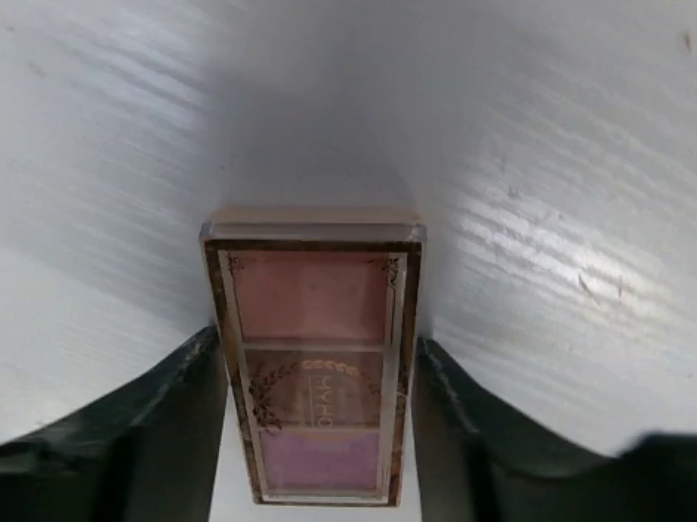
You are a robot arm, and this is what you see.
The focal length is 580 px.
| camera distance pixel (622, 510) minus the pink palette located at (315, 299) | -0.087 m. |
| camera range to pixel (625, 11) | 0.099 m. |
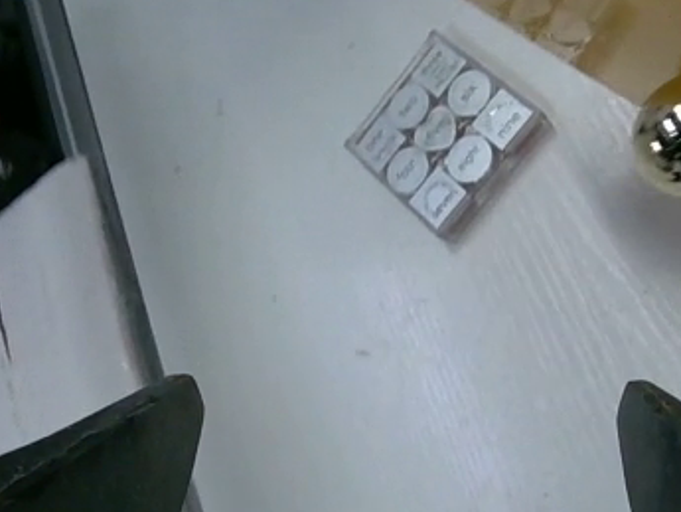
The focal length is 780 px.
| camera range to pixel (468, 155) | 0.320 m. |
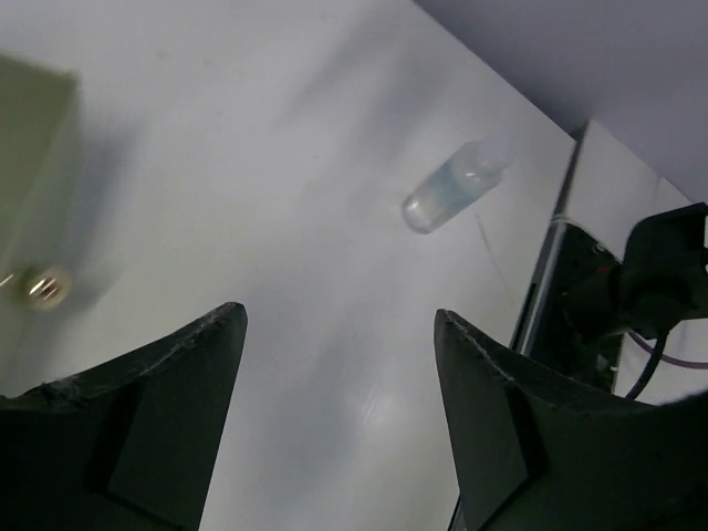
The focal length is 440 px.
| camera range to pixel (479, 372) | 0.095 m. |
